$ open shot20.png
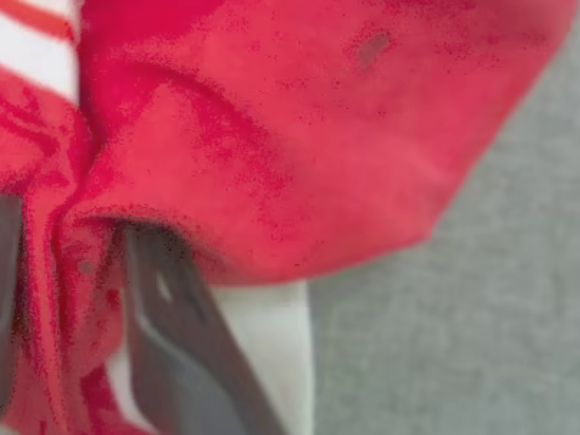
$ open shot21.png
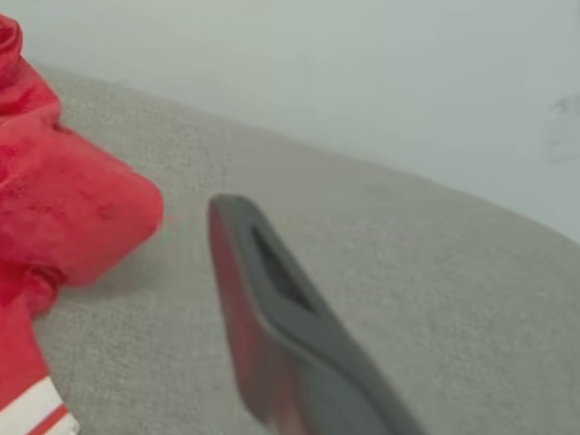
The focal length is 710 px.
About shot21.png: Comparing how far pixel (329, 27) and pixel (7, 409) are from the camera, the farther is pixel (329, 27).
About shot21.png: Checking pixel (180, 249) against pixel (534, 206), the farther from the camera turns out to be pixel (534, 206).
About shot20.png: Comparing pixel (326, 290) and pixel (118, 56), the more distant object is pixel (326, 290).
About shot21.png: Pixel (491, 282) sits 17 in from the camera.
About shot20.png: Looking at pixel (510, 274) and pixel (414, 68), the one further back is pixel (510, 274).
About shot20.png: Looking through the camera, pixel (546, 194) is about 6 in away.
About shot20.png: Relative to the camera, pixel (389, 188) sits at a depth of 5 in.
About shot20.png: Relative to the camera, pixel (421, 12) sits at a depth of 4 in.
